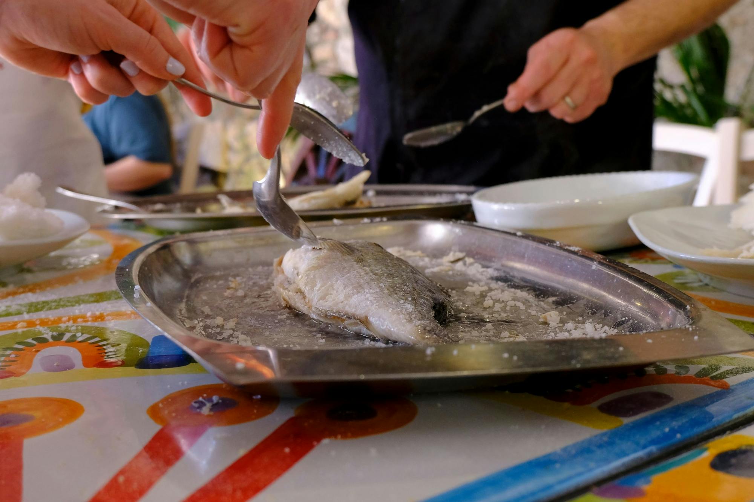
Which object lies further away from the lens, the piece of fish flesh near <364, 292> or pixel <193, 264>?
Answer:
pixel <193, 264>
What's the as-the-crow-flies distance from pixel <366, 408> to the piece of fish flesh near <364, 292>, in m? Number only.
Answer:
0.105
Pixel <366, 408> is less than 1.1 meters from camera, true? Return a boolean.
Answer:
True
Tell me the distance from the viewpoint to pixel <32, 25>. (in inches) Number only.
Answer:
26.9
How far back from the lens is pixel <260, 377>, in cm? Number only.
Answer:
45.0
